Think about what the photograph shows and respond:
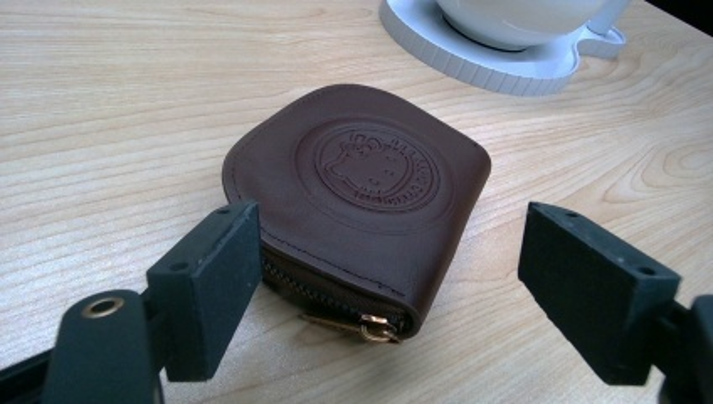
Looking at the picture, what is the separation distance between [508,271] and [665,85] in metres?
0.325

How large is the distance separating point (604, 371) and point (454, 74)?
0.222m

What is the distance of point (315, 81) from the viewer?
0.713 feet

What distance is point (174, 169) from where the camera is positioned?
0.504 ft

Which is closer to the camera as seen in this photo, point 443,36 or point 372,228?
point 372,228

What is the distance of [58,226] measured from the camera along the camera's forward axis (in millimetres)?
127

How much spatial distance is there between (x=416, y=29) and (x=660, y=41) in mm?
366

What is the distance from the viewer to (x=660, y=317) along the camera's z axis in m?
0.067

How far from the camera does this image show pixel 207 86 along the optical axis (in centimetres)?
19.2

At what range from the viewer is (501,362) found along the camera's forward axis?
0.134m

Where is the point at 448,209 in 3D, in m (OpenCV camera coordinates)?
(0.034, 0.003, 0.136)

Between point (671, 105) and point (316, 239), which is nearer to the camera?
point (316, 239)

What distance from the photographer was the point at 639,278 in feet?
0.214

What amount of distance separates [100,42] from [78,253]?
0.133 meters

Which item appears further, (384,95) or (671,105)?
(671,105)

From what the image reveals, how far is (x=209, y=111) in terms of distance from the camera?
0.180m

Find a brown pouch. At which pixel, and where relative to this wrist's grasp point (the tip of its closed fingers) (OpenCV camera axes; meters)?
[362,191], offset (-0.008, -0.011, 0.016)

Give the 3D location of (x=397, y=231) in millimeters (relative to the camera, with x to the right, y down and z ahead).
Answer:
(14, 10, 123)
